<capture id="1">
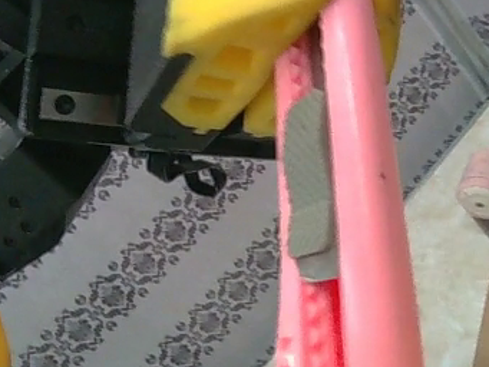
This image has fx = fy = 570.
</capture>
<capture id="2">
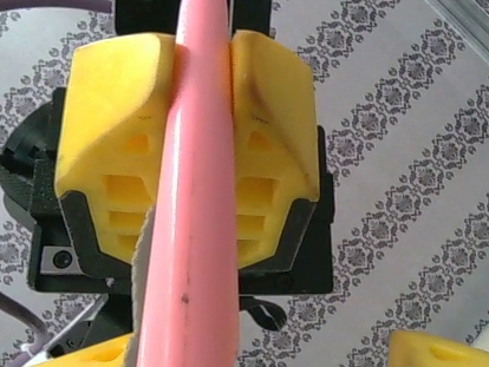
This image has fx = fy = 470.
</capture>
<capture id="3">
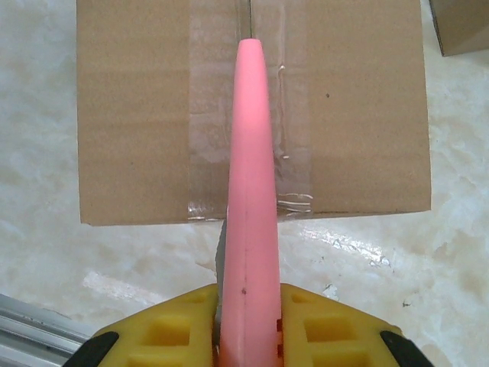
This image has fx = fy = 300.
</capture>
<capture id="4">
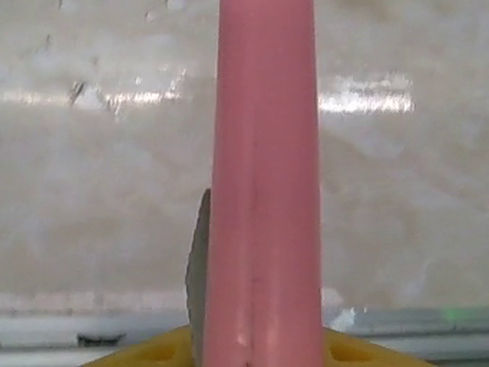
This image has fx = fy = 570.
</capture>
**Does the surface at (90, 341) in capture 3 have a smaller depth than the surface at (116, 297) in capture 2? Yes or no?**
yes

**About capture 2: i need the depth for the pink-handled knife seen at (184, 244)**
2.6 inches

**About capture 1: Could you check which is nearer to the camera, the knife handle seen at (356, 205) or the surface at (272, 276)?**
the knife handle seen at (356, 205)

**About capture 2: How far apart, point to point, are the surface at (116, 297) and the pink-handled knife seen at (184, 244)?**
7.8 inches

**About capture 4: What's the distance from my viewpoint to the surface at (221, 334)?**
2.5 inches

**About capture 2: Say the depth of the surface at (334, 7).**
30.1 inches

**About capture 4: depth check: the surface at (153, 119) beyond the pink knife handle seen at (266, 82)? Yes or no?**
yes

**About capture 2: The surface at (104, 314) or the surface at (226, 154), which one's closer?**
the surface at (226, 154)

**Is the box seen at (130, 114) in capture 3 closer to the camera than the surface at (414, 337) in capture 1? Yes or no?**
no

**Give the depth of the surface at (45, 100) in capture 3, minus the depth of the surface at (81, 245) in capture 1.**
-19.5 inches

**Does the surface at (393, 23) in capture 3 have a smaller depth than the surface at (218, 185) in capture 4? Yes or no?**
no

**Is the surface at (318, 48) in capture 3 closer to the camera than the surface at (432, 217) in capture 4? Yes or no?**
yes

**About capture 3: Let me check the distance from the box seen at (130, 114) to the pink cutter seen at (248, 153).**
2.3 inches

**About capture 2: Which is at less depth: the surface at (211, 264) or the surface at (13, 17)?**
the surface at (211, 264)

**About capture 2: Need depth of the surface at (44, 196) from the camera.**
6.1 inches

